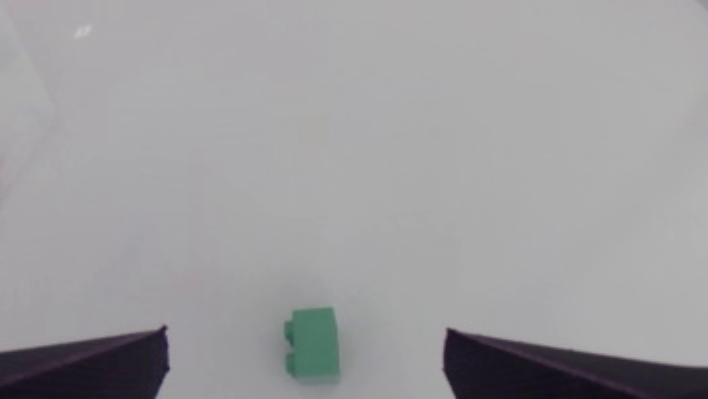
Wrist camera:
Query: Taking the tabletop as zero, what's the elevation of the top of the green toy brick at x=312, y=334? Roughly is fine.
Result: Approx. 33 millimetres
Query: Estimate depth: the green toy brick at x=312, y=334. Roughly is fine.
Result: Approx. 197 millimetres
